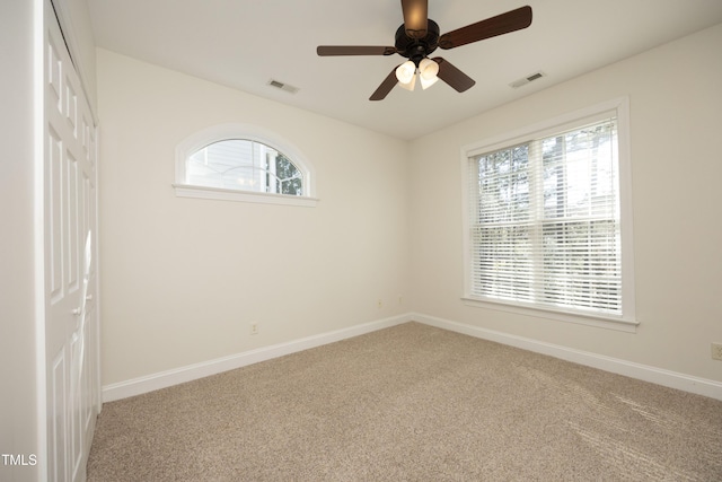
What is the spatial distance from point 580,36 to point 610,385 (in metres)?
2.81

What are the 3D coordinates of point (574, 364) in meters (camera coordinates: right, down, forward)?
(2.08, 1.20, 2.93)

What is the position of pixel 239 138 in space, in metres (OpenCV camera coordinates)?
(-1.26, -1.06, 3.12)

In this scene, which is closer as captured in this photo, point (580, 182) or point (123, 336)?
point (123, 336)

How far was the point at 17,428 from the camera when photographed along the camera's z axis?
31.1 inches

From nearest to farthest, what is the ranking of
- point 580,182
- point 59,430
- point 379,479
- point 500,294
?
point 59,430 → point 379,479 → point 580,182 → point 500,294

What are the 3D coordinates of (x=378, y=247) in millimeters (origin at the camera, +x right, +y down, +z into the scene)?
(251, 97, 4320)

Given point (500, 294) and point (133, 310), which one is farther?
point (500, 294)

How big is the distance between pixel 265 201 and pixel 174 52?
1.44 metres

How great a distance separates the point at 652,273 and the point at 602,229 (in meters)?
0.51

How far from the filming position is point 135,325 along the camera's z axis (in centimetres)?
249

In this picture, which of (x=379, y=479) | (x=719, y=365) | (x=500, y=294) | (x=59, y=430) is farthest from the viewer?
(x=500, y=294)

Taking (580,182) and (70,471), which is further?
(580,182)

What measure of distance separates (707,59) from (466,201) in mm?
2224

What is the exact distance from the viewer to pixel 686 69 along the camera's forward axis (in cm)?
238

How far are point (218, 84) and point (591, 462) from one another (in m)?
4.03

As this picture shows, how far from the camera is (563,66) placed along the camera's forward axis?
275 centimetres

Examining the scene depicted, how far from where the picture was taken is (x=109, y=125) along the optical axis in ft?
7.91

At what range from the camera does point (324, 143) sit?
148 inches

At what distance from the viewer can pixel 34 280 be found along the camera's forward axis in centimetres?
90

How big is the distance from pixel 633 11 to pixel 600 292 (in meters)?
2.25

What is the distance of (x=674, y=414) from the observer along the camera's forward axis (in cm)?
205

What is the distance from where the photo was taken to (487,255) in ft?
12.5
